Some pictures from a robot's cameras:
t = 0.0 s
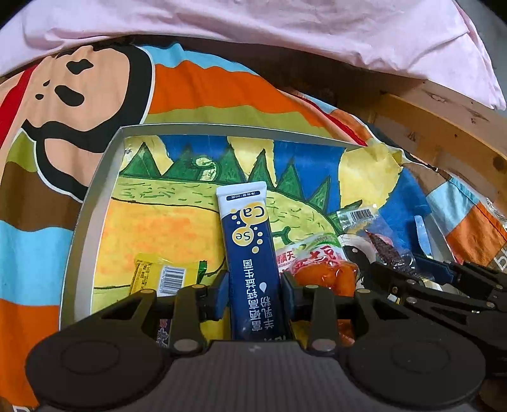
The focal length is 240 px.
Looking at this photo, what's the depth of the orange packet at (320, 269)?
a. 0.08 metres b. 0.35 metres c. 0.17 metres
c

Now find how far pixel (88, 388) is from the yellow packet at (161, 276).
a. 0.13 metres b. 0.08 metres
a

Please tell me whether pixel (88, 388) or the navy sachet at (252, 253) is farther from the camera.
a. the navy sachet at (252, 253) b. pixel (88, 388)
a

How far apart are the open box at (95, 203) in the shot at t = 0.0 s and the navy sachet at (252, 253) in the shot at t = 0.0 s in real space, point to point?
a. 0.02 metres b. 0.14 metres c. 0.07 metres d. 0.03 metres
b

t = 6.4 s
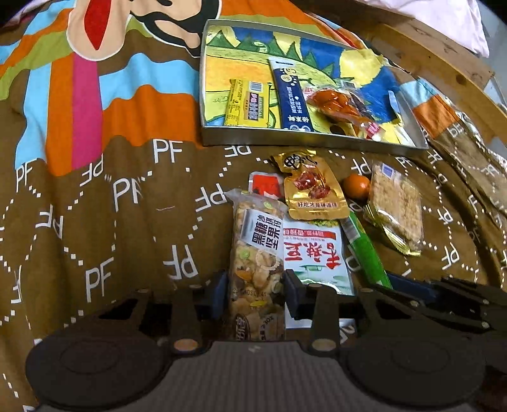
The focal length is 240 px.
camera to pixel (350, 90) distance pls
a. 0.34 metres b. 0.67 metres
a

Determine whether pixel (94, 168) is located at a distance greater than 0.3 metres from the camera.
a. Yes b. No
b

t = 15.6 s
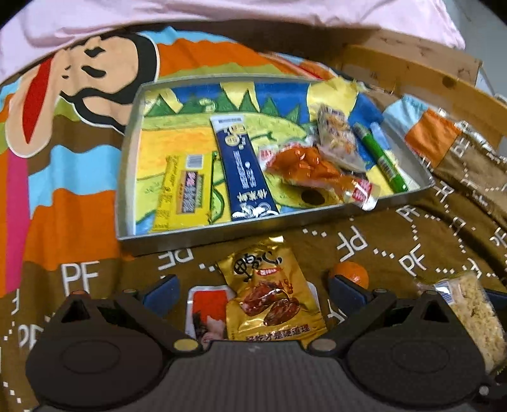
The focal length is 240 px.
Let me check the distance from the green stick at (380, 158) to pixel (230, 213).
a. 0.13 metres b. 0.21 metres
b

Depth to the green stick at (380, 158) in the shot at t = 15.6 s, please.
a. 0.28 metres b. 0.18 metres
a

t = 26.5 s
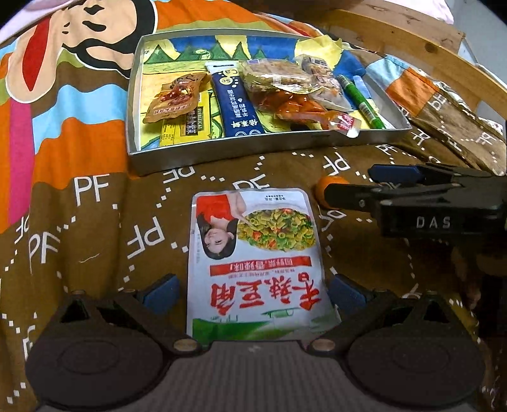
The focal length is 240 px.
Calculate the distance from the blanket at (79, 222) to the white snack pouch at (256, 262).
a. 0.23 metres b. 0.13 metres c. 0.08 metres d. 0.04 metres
b

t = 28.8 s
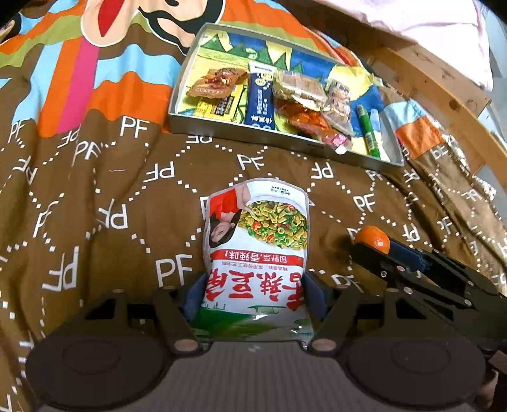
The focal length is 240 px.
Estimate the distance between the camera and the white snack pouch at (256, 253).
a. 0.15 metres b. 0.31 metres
a

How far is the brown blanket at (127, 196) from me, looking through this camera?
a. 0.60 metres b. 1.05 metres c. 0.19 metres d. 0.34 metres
c

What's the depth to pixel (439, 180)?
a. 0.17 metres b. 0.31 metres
b

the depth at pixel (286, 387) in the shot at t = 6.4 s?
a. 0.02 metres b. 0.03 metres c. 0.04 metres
c

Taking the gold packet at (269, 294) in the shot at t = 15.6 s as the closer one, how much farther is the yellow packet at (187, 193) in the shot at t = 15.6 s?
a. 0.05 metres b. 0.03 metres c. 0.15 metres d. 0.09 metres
a

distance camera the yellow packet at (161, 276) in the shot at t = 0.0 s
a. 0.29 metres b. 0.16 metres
b

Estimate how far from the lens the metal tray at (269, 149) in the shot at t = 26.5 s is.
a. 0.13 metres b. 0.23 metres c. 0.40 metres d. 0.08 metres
b

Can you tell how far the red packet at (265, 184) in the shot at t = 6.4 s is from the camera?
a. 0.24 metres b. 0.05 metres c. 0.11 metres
a

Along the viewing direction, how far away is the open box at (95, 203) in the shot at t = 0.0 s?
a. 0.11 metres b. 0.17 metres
b

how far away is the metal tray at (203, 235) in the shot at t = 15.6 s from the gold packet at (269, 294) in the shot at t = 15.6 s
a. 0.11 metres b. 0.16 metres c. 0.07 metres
c

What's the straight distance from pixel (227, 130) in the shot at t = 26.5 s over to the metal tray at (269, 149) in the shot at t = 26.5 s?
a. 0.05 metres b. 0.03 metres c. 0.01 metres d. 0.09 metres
a

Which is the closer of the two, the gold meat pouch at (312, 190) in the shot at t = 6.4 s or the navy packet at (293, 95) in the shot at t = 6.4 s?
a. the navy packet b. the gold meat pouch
b

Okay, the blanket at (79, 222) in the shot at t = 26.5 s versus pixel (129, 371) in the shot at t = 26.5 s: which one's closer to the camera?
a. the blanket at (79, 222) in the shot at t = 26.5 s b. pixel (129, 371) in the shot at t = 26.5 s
b

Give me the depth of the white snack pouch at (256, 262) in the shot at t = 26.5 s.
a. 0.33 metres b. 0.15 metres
b

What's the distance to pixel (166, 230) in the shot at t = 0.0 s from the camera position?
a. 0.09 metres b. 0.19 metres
b

